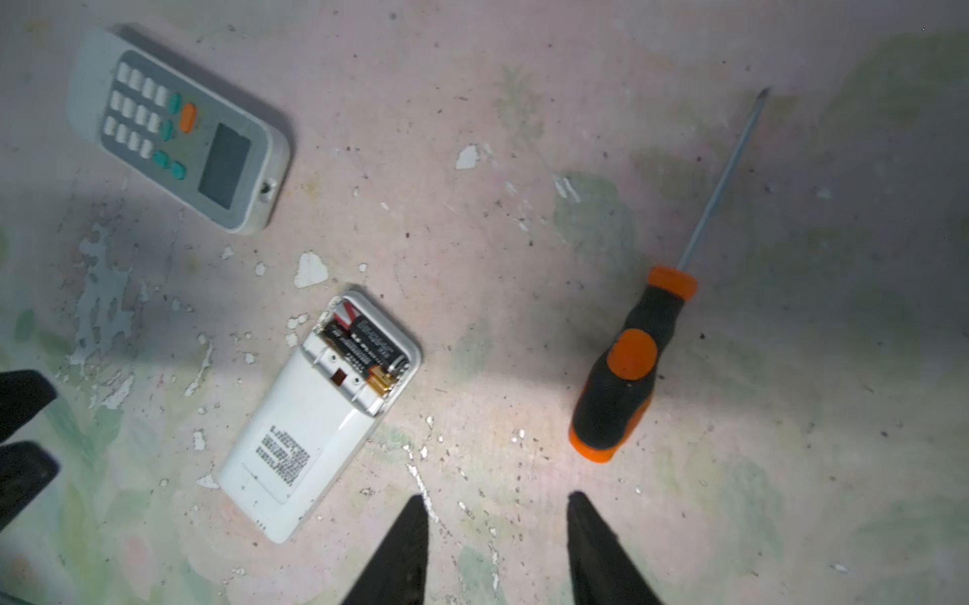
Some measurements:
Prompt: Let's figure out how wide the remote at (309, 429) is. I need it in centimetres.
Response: 5.5 centimetres

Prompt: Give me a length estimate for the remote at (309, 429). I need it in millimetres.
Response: 129 millimetres

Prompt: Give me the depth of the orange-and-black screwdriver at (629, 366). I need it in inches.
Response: 5.2 inches

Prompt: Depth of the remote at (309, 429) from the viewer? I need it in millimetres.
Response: 172 millimetres

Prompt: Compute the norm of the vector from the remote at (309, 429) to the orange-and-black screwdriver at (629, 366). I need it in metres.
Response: 0.155 metres

